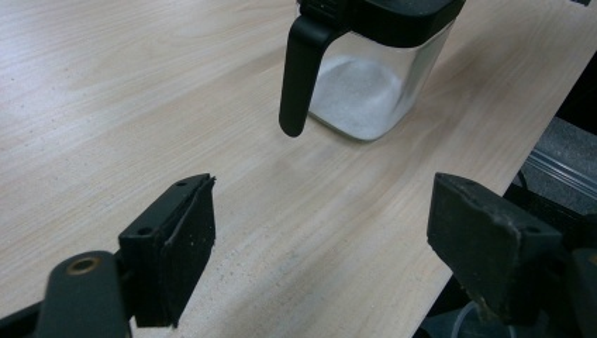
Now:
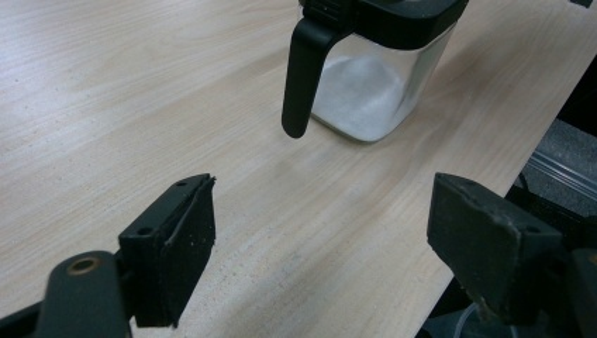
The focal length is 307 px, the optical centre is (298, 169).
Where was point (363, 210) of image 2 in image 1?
[361, 209]
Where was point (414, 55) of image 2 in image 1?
[412, 53]
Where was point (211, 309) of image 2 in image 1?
[208, 308]
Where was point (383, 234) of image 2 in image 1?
[381, 233]
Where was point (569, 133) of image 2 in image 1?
[568, 131]
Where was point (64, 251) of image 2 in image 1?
[60, 251]
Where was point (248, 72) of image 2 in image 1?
[246, 71]
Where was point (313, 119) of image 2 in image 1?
[310, 117]
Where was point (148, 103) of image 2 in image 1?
[145, 102]
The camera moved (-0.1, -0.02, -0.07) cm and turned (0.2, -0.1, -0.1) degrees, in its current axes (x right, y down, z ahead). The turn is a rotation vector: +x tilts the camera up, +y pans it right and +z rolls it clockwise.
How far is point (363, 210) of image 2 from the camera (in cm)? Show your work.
Same point in image 1: (361, 209)
Lens distortion: small
Corrected for the turn = (361, 209) rotated by (-0.2, 0.1, 0.1) degrees = (362, 210)
Shift in x = 362 - 363 = -1 px, too small to triangulate
Depth by eye ~ 16.4 cm
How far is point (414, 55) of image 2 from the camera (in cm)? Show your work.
Same point in image 1: (412, 53)
Lens distortion: small
Corrected for the turn = (412, 53) rotated by (-0.2, 0.1, 0.1) degrees = (413, 54)
Shift in x = 413 - 414 = -1 px, too small to triangulate
Depth by eye ~ 14.4 cm
